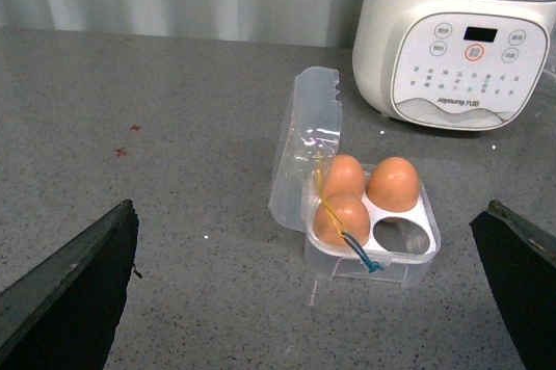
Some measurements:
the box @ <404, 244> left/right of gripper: Right
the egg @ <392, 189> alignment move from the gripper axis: Right: 8.7 centimetres, then down: 13.3 centimetres
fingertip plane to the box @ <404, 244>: 15.2 centimetres
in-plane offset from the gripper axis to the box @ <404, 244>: Right: 9.5 centimetres, then down: 16.5 centimetres
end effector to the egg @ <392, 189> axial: 17.8 centimetres
